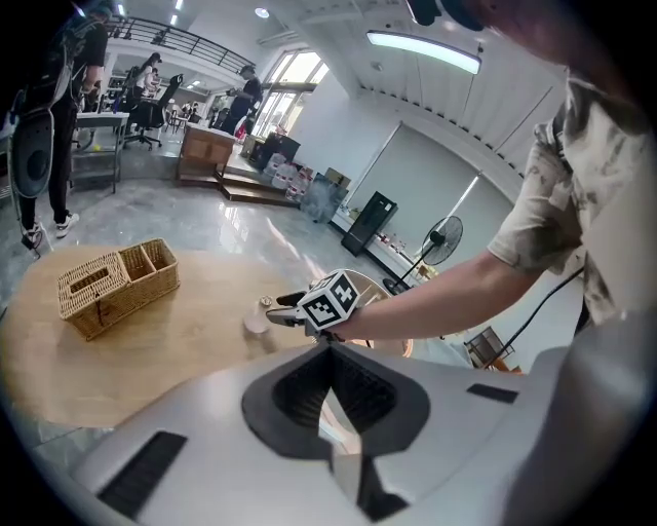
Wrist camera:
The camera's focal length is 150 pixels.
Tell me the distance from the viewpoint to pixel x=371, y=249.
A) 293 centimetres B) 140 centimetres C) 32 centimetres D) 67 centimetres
A
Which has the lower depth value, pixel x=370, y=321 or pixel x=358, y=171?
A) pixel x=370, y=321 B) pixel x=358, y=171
A
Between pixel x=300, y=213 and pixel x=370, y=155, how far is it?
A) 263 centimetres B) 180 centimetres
B
